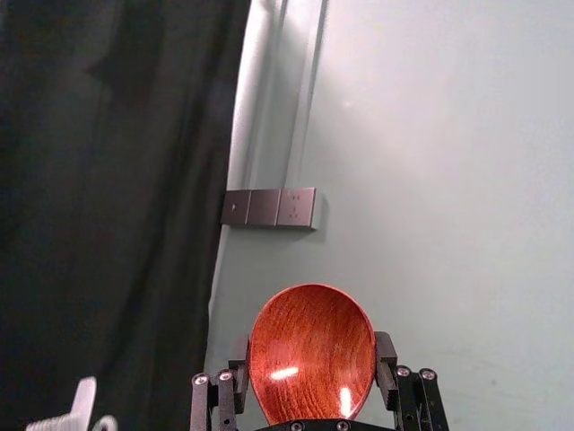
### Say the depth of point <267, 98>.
93.2 centimetres, roughly.

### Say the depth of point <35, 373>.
66.3 centimetres, roughly.

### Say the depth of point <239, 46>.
95.4 centimetres, roughly.

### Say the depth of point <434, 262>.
61.9 centimetres, roughly.

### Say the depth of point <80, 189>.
70.8 centimetres, roughly.

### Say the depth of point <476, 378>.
54.8 centimetres, roughly.

